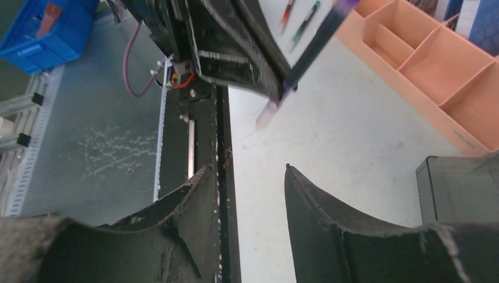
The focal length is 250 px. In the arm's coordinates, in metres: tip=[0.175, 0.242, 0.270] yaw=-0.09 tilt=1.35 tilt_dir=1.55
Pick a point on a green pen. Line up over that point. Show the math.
Green pen: pixel (296, 36)
Going straight down, the gripper lands at: (298, 225)
Gap right in the picture ≈ 0.027 m
Gap up in the picture ≈ 0.366 m
Picture right, in the arm's axes = (cos(yaw), sin(yaw)) = (cos(-0.09), sin(-0.09)) = (0.996, -0.090)
Picture up, in the arm's axes = (-sin(yaw), cos(yaw)) = (0.090, 0.996)
Move = gap right × picture right + gap up × picture up = 0.027 × (0.996, -0.090) + 0.366 × (0.090, 0.996) = (0.060, 0.362) m
New position = tip + move = (0.175, 0.242) + (0.060, 0.362) = (0.235, 0.604) m
Length of the move = √(0.060² + 0.362²) = 0.367 m
Lined up already (within 0.02 m)? 0.367 ≥ 0.02, so no
